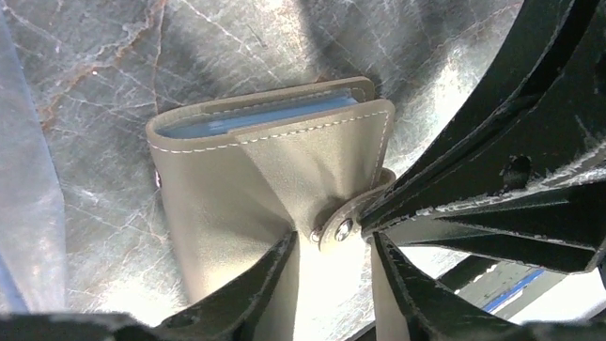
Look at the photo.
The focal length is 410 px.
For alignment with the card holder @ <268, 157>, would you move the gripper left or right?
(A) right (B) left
(B)

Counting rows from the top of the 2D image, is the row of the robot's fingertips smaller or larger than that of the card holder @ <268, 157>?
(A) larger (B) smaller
(A)

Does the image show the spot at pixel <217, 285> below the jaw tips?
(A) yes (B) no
(A)

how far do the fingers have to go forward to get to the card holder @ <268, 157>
6 millimetres

